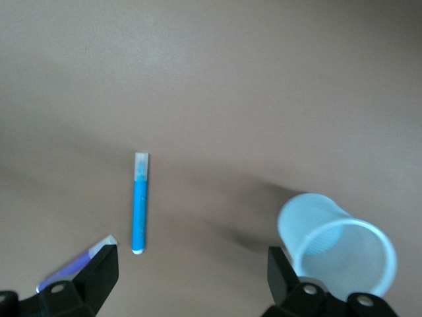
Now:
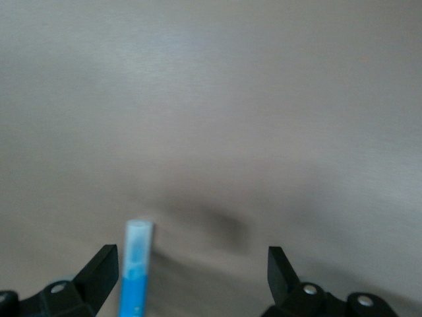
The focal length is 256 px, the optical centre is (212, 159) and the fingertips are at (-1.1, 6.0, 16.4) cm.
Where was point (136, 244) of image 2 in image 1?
[140, 163]
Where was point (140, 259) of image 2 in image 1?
[142, 171]
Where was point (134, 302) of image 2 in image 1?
[141, 194]
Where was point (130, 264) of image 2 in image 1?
[137, 173]
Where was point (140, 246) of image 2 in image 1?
[142, 165]
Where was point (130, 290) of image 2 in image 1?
[138, 187]
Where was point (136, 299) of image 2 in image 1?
[141, 192]
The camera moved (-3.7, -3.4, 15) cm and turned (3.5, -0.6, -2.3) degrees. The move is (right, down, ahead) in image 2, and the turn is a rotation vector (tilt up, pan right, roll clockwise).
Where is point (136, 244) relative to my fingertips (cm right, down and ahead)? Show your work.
Match in image 1: (140, 163)
Lens distortion: small
Corrected for the turn = (140, 163) rotated by (-3.5, 0.6, 2.3) degrees = (142, 176)
Disparity in y = 176 - 244 = -68 px
Pixels from centre = 176 - 159 = 17 px
Depth = (focal length * move down - pixels from centre * move ahead) / disparity = (256 * (-3.4) - 17 * 15) / (-68) = (-870.4 - 255) / (-68) = -1125.4 / (-68) = 16.6 cm
Right of the camera = (x - centre x) * depth / focal length = (136 - 212) * 16.6 / 256 = -4.9 cm
Down from the camera = (y - centre y) * depth / focal length = (244 - 159) * 16.6 / 256 = 5.5 cm
From the fingertips = (right, down, depth) - fingertips = (-4.9, 5.5, 16.6) - (-1.1, 6.0, 16.4) = (-3.8, -0.5, 0.2) cm
Between the fingers? maybe
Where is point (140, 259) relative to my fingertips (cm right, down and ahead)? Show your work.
Match in image 1: (142, 171)
Lens distortion: small
Corrected for the turn = (142, 171) rotated by (-3.5, 0.6, 2.3) degrees = (144, 184)
Disparity in y = 184 - 259 = -75 px
Pixels from centre = 184 - 159 = 25 px
Depth = (focal length * move down - pixels from centre * move ahead) / disparity = (256 * (-3.4) - 25 * 15) / (-75) = (-870.4 - 375) / (-75) = -1245.4 / (-75) = 16.6 cm
Right of the camera = (x - centre x) * depth / focal length = (140 - 212) * 16.6 / 256 = -4.7 cm
Down from the camera = (y - centre y) * depth / focal length = (259 - 159) * 16.6 / 256 = 6.5 cm
From the fingertips = (right, down, depth) - fingertips = (-4.7, 6.5, 16.6) - (-1.1, 6.0, 16.4) = (-3.6, 0.5, 0.2) cm
Between the fingers? maybe
